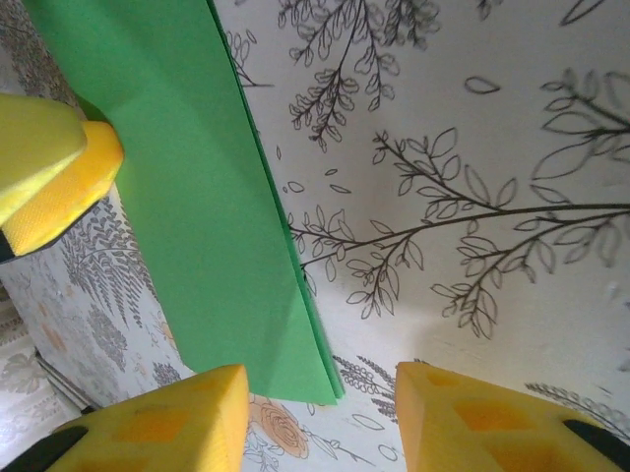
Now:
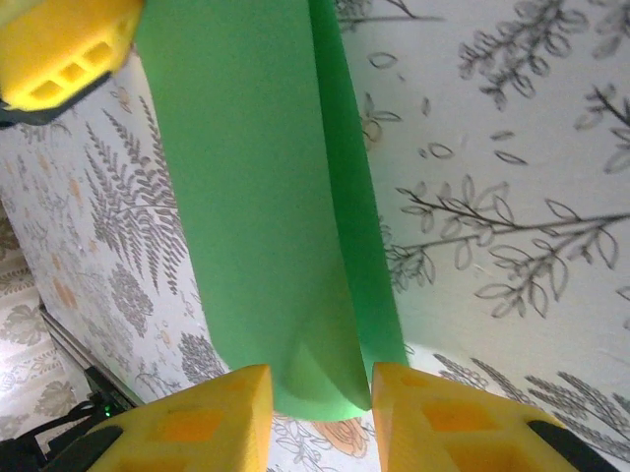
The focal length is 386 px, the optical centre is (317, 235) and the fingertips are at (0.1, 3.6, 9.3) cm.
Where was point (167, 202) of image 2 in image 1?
[119, 244]
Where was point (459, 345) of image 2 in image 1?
[347, 346]
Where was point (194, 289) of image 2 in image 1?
[154, 321]
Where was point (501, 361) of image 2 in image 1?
[376, 355]
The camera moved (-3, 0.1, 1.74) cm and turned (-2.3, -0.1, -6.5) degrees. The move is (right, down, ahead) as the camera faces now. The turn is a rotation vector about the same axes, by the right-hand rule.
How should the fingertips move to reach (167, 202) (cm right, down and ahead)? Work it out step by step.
In image 1: (119, 244)
Lens distortion: small
Without the rotation = (119, 244) rotated by (2.3, 0.1, 6.5) degrees = (121, 206)
Shift in x = 121 - 167 = -46 px
Pixels from centre = 121 - 317 = -196 px
Depth = (focal length · move right - pixels from centre · move ahead) / shift = (386 · (-3) - (-196) · 1.74) / (-46) = (-1158 - (-341.04)) / (-46) = -816.96 / (-46) = 17.8 cm
Right of the camera = (x - centre x) · depth / focal length = (167 - 317) · 17.8 / 386 = -6.9 cm
Down from the camera = (y - centre y) · depth / focal length = (202 - 235) · 17.8 / 386 = -1.5 cm
Offset = (right, down, depth) - fingertips = (-6.9, -1.5, 17.8) - (0.1, 3.6, 9.3) = (-7.0, -5.1, 8.5) cm
Between the fingers? no
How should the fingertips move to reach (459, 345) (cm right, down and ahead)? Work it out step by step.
In image 1: (347, 346)
Lens distortion: small
Without the rotation = (347, 346) rotated by (2.3, 0.1, 6.5) degrees = (336, 332)
Shift in x = 336 - 459 = -123 px
Pixels from centre = 336 - 317 = 19 px
Depth = (focal length · move right - pixels from centre · move ahead) / shift = (386 · (-3) - 19 · 1.74) / (-123) = (-1158 - 33.06) / (-123) = -1191.06 / (-123) = 9.7 cm
Right of the camera = (x - centre x) · depth / focal length = (459 - 317) · 9.7 / 386 = 3.6 cm
Down from the camera = (y - centre y) · depth / focal length = (345 - 235) · 9.7 / 386 = 2.8 cm
Offset = (right, down, depth) - fingertips = (3.6, 2.8, 9.7) - (0.1, 3.6, 9.3) = (3.5, -0.8, 0.4) cm
Between the fingers? maybe
